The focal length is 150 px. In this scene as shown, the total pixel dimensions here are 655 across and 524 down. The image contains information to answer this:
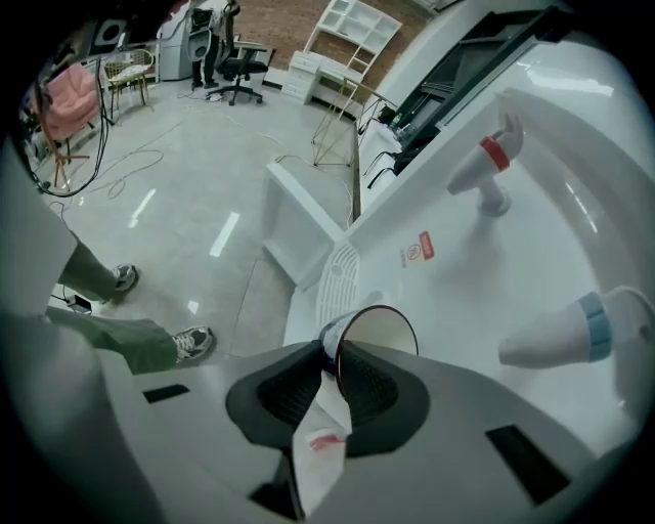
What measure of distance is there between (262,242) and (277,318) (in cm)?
35.5

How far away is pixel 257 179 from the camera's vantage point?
823 mm

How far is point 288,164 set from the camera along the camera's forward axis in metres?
1.067

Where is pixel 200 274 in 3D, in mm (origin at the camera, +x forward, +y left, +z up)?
(508, 527, -44)

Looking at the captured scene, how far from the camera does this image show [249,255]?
2.068 feet

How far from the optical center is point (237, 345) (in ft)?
1.576

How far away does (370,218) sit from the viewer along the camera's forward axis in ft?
0.817

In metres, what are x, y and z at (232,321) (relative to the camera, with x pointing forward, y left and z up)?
(0.504, 0.373, -0.219)

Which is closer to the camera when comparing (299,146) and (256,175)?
(256,175)

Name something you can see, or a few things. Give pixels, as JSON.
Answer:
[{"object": "water dispenser", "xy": [462, 246]}, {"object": "drip grille", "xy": [335, 278]}, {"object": "cup", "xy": [381, 331]}, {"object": "blue tap", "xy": [564, 331]}, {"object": "red tap", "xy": [489, 165]}]

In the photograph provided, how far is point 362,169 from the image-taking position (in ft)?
4.129

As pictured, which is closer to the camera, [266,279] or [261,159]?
[266,279]

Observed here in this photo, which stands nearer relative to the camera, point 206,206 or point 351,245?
point 351,245

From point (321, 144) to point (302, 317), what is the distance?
5.674 ft

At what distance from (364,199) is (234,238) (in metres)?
0.897

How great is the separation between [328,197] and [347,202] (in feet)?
0.604

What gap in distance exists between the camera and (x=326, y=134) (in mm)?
1607

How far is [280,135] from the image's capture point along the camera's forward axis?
1.175 meters
